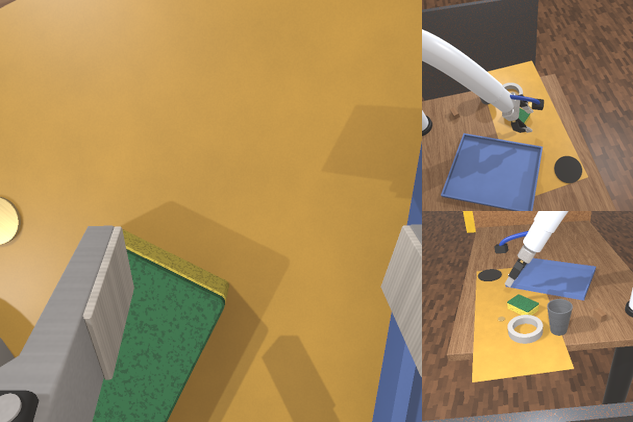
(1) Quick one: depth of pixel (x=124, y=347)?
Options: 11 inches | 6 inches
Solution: 6 inches
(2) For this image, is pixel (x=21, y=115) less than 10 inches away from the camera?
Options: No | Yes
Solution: Yes
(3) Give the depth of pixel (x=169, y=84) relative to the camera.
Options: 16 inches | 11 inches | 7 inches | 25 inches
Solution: 7 inches
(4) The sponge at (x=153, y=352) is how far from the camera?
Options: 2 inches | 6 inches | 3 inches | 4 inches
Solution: 6 inches
